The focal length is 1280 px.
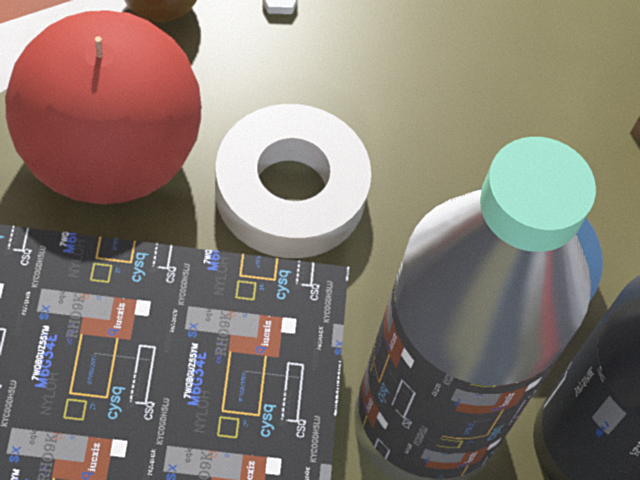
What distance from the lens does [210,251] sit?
20.17 inches

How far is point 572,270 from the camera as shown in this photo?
15.04 inches

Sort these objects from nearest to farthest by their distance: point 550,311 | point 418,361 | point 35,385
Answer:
point 550,311 < point 418,361 < point 35,385

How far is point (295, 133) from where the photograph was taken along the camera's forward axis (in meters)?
0.558

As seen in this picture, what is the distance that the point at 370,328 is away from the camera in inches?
21.21

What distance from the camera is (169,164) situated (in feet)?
1.703

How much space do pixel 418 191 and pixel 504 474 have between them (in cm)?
13.4

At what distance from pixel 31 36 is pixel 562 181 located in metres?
0.321

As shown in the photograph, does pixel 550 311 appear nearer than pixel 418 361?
Yes

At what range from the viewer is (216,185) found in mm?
550

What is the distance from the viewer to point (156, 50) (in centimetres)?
51.1

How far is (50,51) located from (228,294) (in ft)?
0.390

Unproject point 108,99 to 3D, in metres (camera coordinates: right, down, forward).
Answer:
(-0.082, -0.055, 0.496)

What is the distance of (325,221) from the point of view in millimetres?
539

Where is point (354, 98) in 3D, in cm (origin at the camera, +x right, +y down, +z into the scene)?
(1.6, -6.6, 59.3)

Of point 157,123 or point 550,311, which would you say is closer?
point 550,311

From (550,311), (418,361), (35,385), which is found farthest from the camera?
(35,385)

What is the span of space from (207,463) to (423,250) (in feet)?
0.433

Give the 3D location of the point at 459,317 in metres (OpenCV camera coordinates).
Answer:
(0.042, 0.023, 0.386)

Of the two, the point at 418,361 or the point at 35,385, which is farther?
the point at 35,385

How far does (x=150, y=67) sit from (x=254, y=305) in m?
0.103

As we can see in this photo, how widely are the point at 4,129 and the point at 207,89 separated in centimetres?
9.3

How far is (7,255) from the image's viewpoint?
0.503 m
